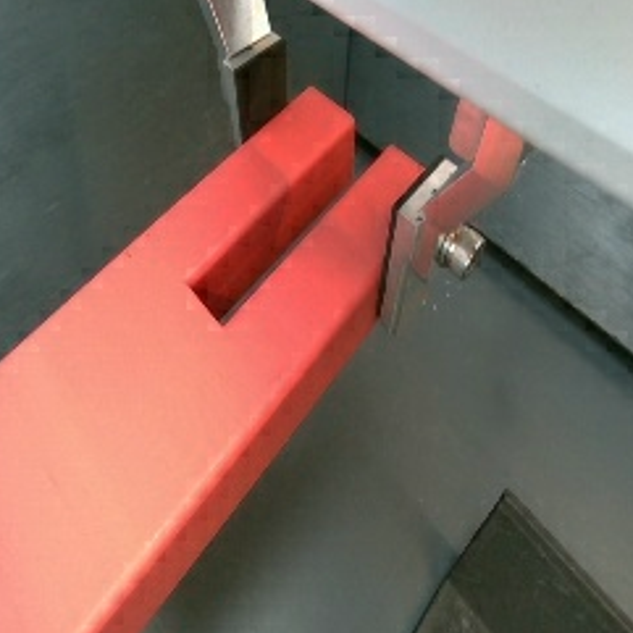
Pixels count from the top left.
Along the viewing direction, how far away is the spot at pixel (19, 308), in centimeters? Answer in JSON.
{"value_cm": 21.7}
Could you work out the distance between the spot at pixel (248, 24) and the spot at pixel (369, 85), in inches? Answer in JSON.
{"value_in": 7.8}
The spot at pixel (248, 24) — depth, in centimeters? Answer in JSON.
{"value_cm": 13.9}
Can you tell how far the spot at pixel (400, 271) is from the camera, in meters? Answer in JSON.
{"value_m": 0.120}
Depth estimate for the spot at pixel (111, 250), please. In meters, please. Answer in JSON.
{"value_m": 0.240}
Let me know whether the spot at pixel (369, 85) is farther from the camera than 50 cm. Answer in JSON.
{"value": false}
